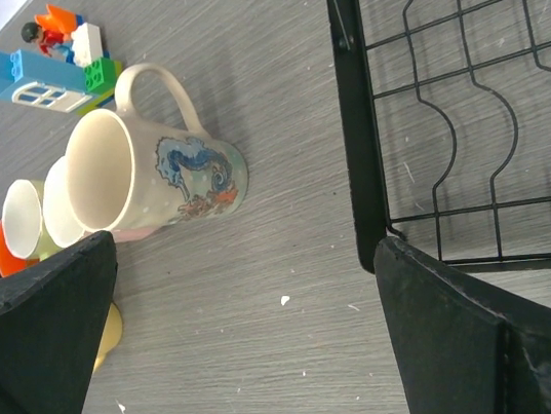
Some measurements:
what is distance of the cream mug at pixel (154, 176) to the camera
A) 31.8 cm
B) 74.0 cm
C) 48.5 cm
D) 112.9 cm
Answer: A
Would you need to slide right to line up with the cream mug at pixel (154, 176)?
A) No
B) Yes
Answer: A
